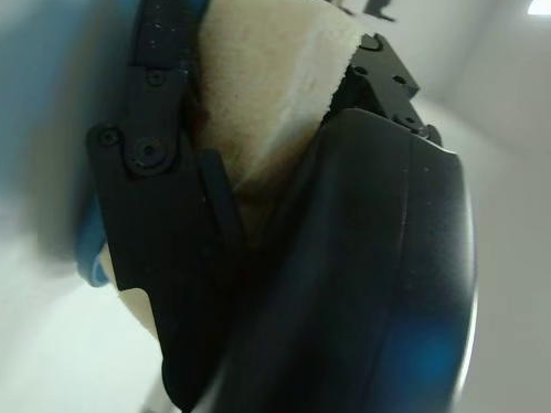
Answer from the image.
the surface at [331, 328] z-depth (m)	0.056
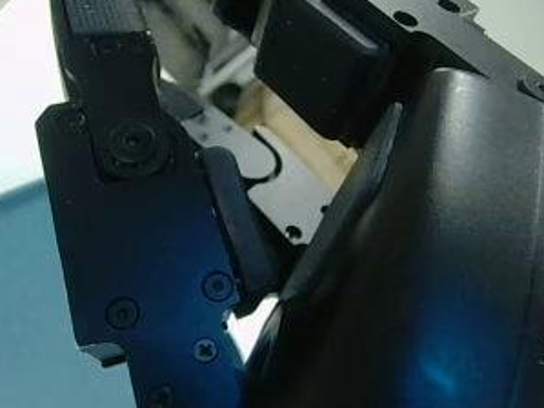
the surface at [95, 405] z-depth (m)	0.236
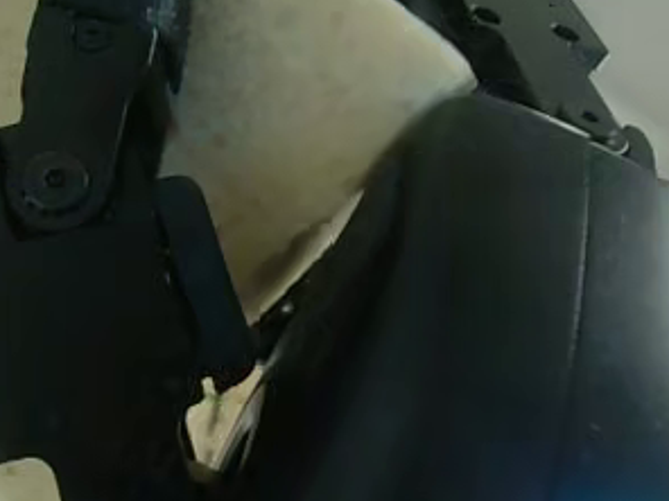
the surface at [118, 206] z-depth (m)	0.075
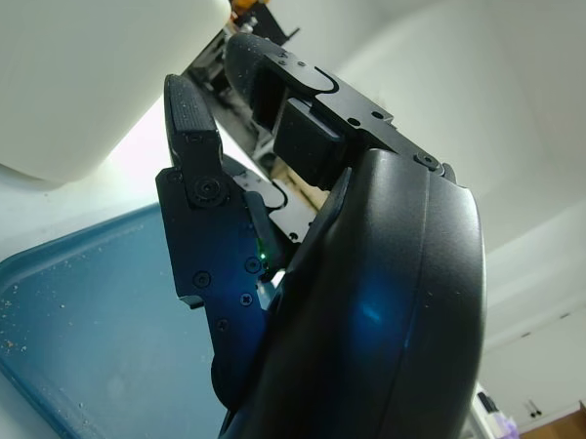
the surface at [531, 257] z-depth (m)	3.561
